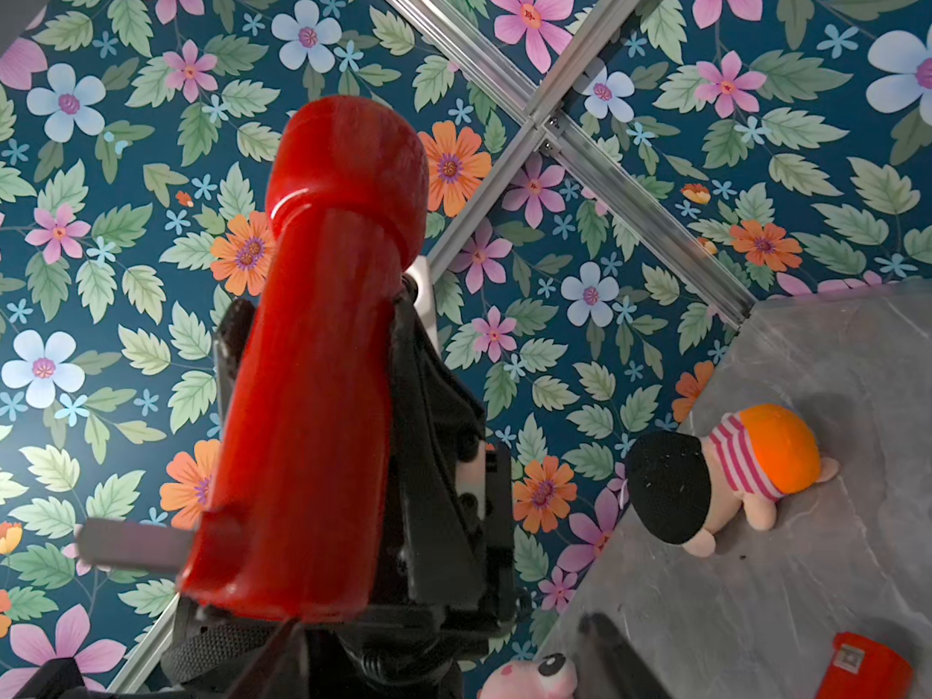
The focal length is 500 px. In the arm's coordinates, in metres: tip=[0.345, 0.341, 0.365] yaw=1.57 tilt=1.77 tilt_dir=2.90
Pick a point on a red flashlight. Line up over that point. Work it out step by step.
Red flashlight: at (286, 542)
Spot straight below the gripper: (434, 641)
Offset right in the image ≈ -0.003 m
Offset up in the image ≈ 0.000 m
Image right, in the arm's axes = (cos(yaw), sin(yaw)) = (cos(1.57), sin(1.57)) = (0.001, 1.000)
Image up, in the arm's axes = (-sin(yaw), cos(yaw)) = (-1.000, 0.001)
Move = offset right · image right + offset up · image up = -0.003 · (0.001, 1.000) + 0.000 · (-1.000, 0.001) = (0.000, -0.003) m
New position = tip + move = (0.345, 0.341) + (0.000, -0.003) = (0.345, 0.338) m
Length of the move = √(0.000² + (-0.003)²) = 0.003 m
Lined up to begin with (within 0.02 m)? 0.003 < 0.02, so yes
